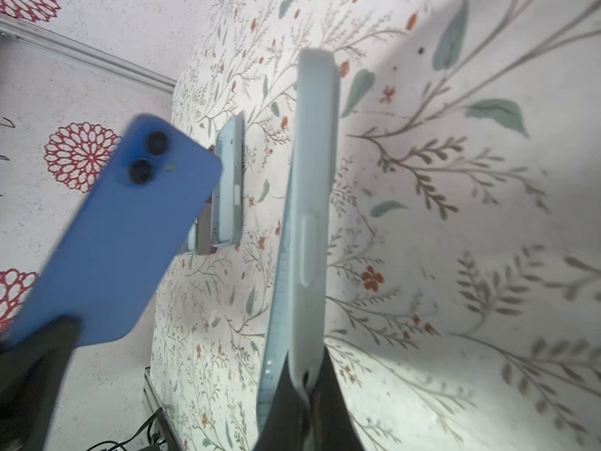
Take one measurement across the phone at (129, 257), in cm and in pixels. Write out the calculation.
True size ≈ 6.7 cm
Opposite edges: (71, 223), (161, 277)
Size in pixels = √((161 - 71)² + (277 - 223)²) = 105 px
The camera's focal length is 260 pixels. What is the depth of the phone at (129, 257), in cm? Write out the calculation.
Depth = focal length · true size / size in pixels = 260 · 6.7 / 105 = 16.6 cm
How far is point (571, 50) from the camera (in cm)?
9.5
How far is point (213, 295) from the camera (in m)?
0.350
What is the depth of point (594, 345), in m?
0.084
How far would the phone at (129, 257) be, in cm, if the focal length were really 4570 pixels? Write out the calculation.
Depth = focal length · true size / size in pixels = 4570 · 6.7 / 105 = 291.6 cm
